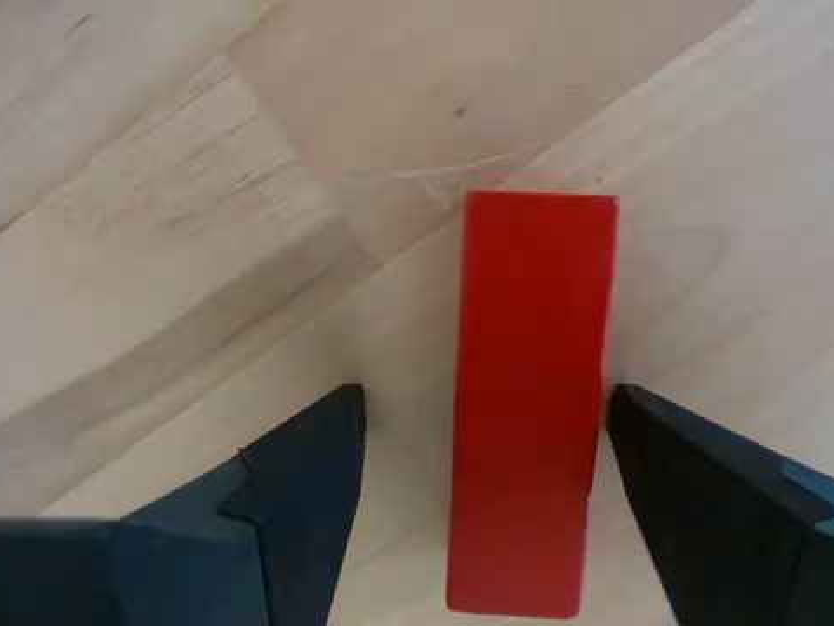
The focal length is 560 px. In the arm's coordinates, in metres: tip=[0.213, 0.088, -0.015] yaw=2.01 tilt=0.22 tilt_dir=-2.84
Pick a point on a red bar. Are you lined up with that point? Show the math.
Red bar: pixel (530, 400)
Where the gripper would land: (482, 416)
Gap right in the picture ≈ 0.007 m
Gap up in the picture ≈ 0.007 m
Picture right, in the arm's axes = (cos(yaw), sin(yaw)) = (cos(2.01), sin(2.01)) = (-0.425, 0.905)
Picture up, in the arm's axes = (-sin(yaw), cos(yaw)) = (-0.905, -0.425)
Move = gap right × picture right + gap up × picture up = 0.007 × (-0.425, 0.905) + 0.007 × (-0.905, -0.425) = (-0.009, 0.003) m
Goal = tip + move = (0.213, 0.088) + (-0.009, 0.003) = (0.204, 0.091) m
Distance to move = √((-0.009)² + 0.003²) = 0.009 m
Lined up (within 0.02 m)? 0.009 < 0.02, so yes
